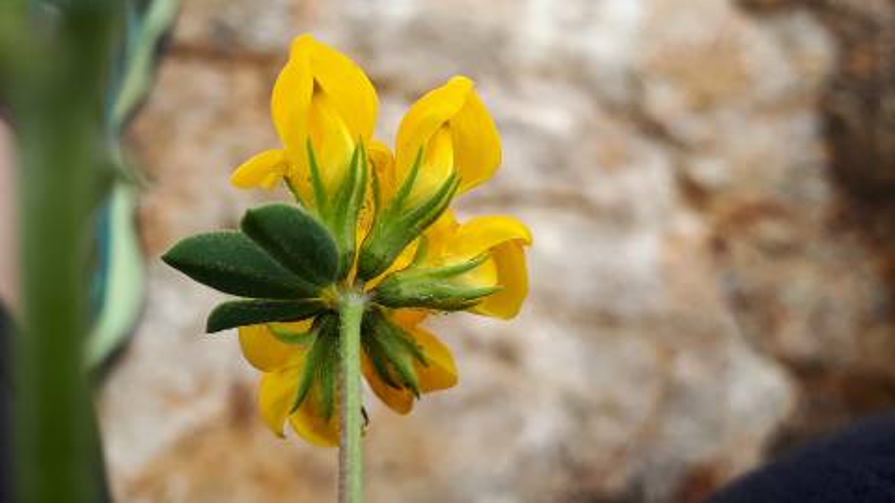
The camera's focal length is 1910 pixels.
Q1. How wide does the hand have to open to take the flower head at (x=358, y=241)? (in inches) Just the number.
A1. 0.9

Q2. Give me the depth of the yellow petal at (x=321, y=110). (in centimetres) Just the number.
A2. 11.2

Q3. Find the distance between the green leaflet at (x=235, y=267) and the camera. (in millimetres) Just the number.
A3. 104

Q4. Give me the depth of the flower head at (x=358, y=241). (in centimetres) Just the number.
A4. 11.7

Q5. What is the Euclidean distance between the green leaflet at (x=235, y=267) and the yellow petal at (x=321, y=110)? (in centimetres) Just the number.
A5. 1.3

